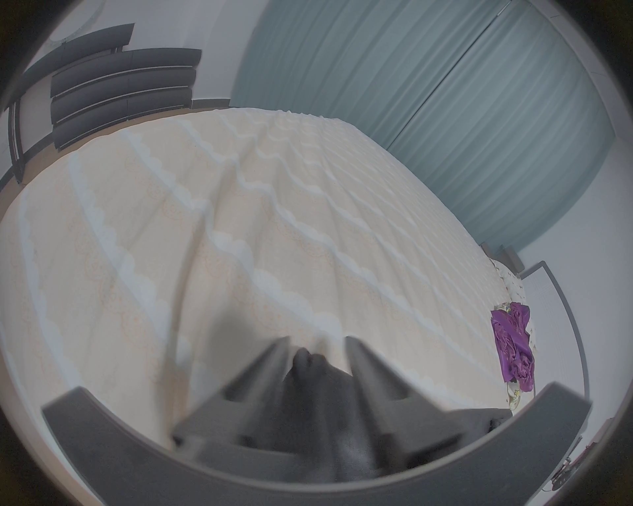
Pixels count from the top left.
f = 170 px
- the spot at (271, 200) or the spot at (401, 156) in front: The spot at (271, 200).
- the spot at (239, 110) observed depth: 27.4 cm.
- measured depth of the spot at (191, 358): 7.4 cm.
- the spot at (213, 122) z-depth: 20.9 cm.
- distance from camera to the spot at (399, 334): 15.8 cm.
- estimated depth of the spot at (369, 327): 14.6 cm.
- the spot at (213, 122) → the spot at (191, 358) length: 31.6 cm.
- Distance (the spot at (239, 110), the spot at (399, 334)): 46.8 cm.
